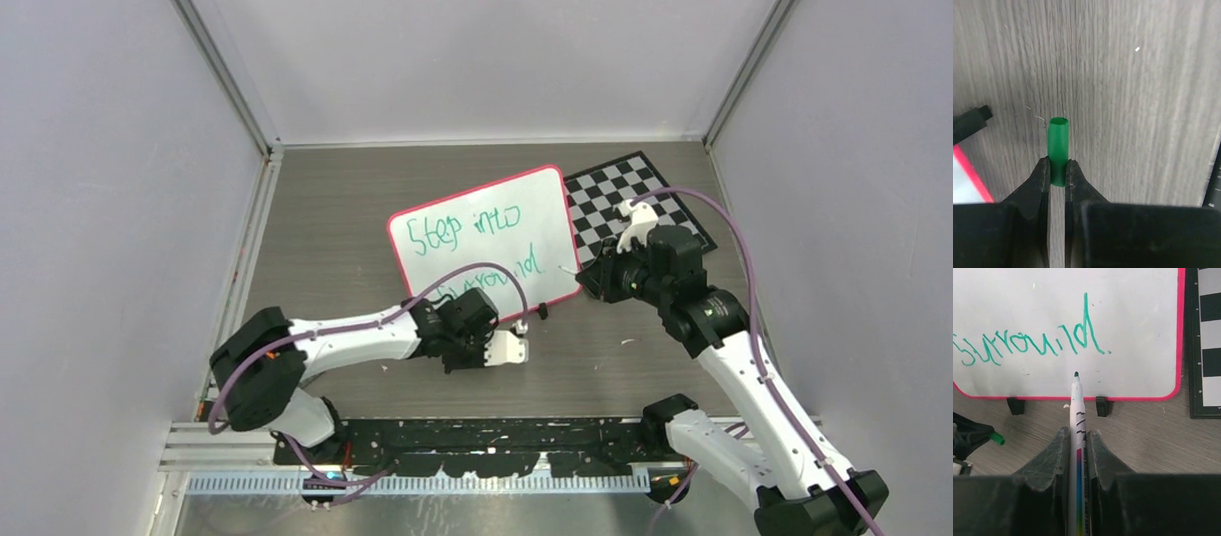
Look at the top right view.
Operator: Please work out how wide the green marker cap located at <1058, 146> is. Use inches.
Robot: 0.5
Operator: Work out how long the green marker cap located at <1058, 146> is. Use inches.
Robot: 1.6
